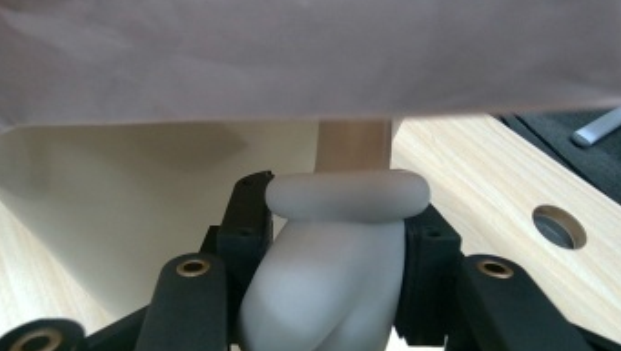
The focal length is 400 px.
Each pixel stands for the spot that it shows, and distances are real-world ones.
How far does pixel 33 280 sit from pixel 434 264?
290 millimetres

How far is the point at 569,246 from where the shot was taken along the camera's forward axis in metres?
0.372

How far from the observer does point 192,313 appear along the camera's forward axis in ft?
0.197

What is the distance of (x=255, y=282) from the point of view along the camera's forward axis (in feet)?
0.243

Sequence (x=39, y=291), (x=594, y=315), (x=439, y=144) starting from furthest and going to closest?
(x=439, y=144), (x=594, y=315), (x=39, y=291)

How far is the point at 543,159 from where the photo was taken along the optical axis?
1.470 ft

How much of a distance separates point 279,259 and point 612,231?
1.422 ft

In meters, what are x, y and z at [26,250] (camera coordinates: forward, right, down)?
(0.277, -0.209, 0.055)

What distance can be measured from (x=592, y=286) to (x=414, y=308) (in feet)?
1.137

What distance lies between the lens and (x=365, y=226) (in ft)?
0.280

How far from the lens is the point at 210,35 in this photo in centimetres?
6.5

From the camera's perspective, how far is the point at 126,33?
65 millimetres

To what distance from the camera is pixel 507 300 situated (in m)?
0.066

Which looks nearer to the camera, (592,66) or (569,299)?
(592,66)

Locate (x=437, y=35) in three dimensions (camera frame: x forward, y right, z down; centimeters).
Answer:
(6.6, 2.1, -2.3)

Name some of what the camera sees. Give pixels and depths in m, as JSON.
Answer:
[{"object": "grey side handle", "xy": [330, 268], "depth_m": 0.077}]

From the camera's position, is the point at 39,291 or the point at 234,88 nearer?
the point at 234,88

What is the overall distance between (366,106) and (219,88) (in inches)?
1.03
